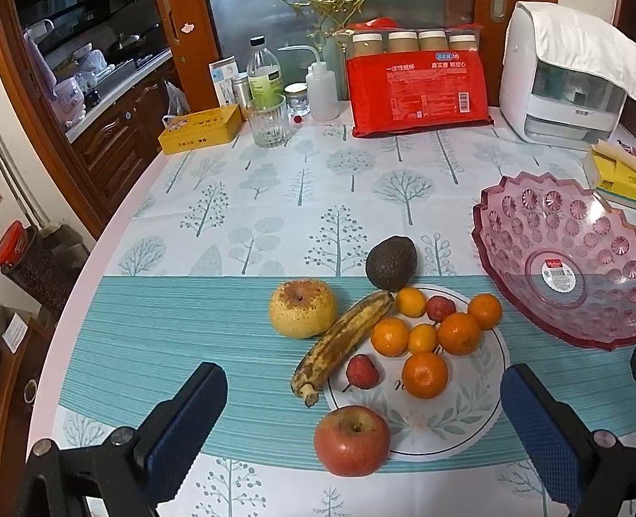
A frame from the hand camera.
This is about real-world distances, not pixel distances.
The straight-line distance between point <183, 195> and point <95, 416> is 40.7 centimeters.
The z-distance from the camera to point <517, 69> is 47.6 centimeters.
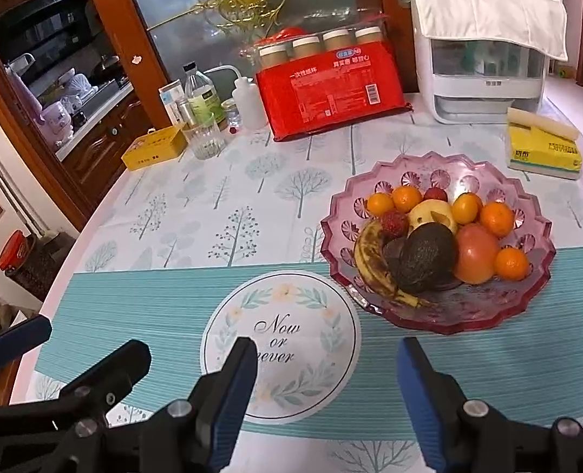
The straight-line distance between point <410, 461> and point <180, 57> is 98.1 centimeters.
The z-distance from the camera to point <180, 57> is 77.9 centimeters.
